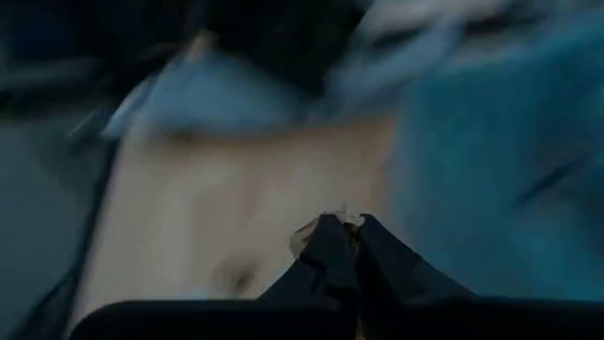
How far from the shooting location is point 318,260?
74 millimetres

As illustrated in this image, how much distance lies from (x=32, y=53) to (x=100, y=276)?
447mm

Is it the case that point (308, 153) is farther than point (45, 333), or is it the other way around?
point (308, 153)

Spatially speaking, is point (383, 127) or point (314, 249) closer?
point (314, 249)

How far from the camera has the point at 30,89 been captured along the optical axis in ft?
2.05

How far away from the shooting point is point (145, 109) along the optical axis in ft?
1.60

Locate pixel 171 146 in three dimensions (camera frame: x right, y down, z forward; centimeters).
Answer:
(-19.5, -3.5, 52.6)

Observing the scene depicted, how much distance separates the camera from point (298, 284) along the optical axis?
64 millimetres

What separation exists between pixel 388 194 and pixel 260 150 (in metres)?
0.19

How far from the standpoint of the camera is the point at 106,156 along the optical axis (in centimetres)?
52.5

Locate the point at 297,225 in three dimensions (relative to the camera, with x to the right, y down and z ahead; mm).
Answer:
(-5, 67, 418)

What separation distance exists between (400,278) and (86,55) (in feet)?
2.12

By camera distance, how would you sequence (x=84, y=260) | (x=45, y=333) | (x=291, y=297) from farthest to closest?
(x=84, y=260), (x=45, y=333), (x=291, y=297)

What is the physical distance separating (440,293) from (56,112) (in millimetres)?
721

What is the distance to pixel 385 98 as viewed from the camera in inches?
19.51

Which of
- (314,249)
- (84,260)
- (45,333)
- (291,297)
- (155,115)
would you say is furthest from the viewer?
(155,115)

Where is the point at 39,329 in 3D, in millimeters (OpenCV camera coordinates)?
(-258, 157, 346)

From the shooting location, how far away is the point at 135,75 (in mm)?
580

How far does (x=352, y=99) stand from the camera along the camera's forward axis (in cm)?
48.9

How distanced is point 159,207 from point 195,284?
0.413 ft

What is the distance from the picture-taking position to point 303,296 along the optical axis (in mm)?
61

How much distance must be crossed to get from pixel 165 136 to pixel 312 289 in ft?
1.73
